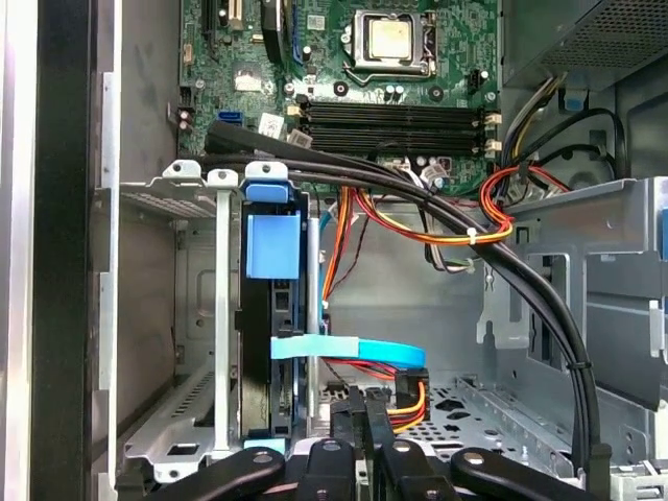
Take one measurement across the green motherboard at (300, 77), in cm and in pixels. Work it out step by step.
True size ≈ 24.5 cm
Endpoints: (181, 77), (496, 77)
Apparent size = 496 - 181 = 315 px
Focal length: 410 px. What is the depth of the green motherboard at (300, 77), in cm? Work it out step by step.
Depth = focal length · true size / apparent size = 410 · 24.5 / 315 = 31.9 cm
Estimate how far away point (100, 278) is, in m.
0.155
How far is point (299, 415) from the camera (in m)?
0.182
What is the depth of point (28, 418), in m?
0.145
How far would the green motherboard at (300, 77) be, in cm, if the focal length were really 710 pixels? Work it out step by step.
Depth = focal length · true size / apparent size = 710 · 24.5 / 315 = 55.2 cm
